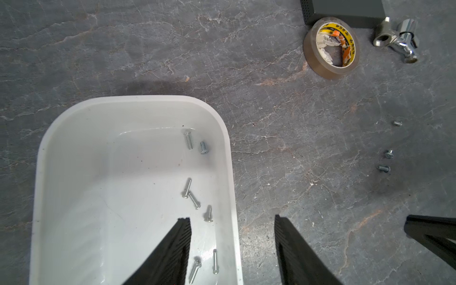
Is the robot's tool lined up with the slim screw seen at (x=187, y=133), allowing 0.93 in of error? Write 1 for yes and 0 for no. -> 0
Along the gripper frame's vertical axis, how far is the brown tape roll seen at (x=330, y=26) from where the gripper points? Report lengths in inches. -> You'd move 5.0 in up.
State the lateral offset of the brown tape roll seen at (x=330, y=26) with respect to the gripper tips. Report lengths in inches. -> Close to 7.0 in right.
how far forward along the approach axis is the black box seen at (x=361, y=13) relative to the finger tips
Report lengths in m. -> Around 0.290 m to go.
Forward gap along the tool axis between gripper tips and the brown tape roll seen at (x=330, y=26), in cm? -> 27.1 cm from the fingertips.
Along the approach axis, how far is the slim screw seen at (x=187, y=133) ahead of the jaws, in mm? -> Estimated 134 mm.
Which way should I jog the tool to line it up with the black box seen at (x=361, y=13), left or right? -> I'd say right.
